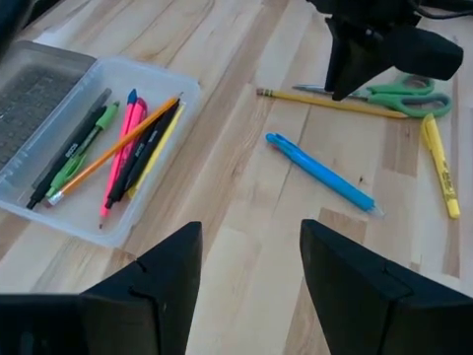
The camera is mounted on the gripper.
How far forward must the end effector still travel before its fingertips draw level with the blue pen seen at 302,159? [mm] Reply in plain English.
It's 237 millimetres.
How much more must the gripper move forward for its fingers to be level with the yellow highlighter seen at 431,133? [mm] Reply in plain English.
273 millimetres or so.
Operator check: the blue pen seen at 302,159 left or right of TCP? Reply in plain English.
It's right for the blue pen seen at 302,159.
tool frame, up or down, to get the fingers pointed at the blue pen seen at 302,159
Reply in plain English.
In the gripper's own frame, the vertical direction toward the blue pen seen at 302,159 is down.
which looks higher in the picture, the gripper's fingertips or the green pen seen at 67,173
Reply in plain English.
In the picture, the green pen seen at 67,173 appears higher than the gripper's fingertips.
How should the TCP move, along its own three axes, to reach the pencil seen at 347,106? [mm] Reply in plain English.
Move the gripper 144 millimetres right, 6 millimetres up and 311 millimetres forward.
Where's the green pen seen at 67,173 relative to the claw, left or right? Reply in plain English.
Left, no doubt.
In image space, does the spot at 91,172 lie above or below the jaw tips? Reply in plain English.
In the picture, the spot at 91,172 is above the jaw tips.
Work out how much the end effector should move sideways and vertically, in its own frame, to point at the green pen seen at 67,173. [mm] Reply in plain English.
The sideways and vertical offset from the gripper's axis to the green pen seen at 67,173 is 174 millimetres left and 50 millimetres down.
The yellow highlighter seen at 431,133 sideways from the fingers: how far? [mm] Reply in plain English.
Around 233 millimetres right.
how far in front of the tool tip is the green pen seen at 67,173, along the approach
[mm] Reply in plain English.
Roughly 216 millimetres ahead of the tips.
